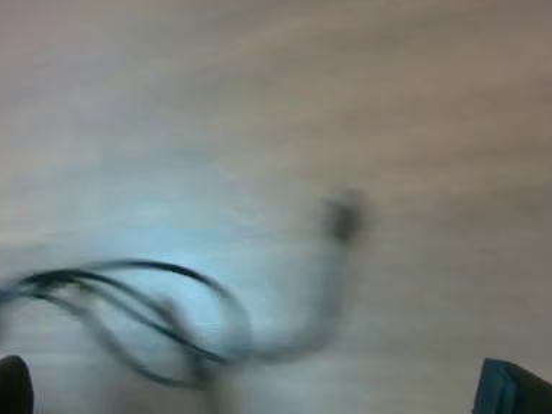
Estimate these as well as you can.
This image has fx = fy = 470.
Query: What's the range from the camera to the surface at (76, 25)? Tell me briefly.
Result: Close to 17.6 inches.
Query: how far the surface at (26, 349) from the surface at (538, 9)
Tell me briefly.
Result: Estimated: 15.4 inches.
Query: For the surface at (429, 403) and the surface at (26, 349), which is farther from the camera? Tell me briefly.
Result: The surface at (26, 349) is further.
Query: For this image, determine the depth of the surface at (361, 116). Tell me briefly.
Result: Estimated at 11.3 inches.
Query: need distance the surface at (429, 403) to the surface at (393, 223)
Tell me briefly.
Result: 3.5 inches or so.
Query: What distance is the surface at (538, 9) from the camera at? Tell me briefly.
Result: The camera is 10.5 inches from the surface at (538, 9).
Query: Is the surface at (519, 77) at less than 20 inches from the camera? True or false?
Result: True.
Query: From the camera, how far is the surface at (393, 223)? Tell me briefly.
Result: I'd estimate 10.0 inches.
